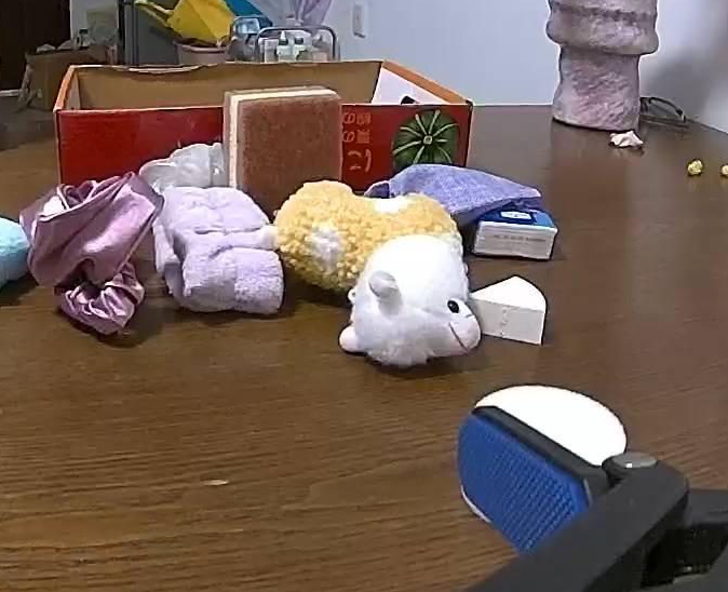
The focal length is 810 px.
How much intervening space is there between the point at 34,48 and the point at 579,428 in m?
5.024

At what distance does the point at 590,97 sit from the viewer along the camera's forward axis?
906 mm

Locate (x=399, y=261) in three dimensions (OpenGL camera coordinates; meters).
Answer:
(0.017, 0.016, -0.394)

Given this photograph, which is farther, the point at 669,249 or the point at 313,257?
the point at 669,249

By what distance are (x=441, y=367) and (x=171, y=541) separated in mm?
172

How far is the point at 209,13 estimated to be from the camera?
2741mm

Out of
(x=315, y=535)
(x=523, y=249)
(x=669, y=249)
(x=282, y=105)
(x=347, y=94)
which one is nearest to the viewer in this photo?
(x=315, y=535)

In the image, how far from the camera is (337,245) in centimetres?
42.8

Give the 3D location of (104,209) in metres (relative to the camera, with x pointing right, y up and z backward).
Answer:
(-0.127, 0.042, -0.381)

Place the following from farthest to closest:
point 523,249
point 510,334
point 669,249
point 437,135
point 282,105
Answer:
point 437,135 > point 669,249 > point 523,249 > point 282,105 > point 510,334

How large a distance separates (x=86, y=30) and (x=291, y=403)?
4854mm

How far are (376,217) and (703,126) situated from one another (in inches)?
28.99

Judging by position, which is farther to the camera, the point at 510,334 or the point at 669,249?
the point at 669,249

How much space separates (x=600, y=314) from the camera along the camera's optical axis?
46.4cm

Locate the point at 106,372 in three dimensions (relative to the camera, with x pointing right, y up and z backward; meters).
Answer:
(-0.120, -0.037, -0.366)

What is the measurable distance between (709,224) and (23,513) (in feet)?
1.856

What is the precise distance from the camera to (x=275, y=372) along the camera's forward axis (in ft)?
1.249

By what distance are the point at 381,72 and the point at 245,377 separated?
21.04 inches

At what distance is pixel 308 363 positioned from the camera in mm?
392

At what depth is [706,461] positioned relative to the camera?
33.3 cm

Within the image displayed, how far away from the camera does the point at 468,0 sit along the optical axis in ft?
5.254

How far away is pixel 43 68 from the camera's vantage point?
4.079 metres

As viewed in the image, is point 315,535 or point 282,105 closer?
point 315,535
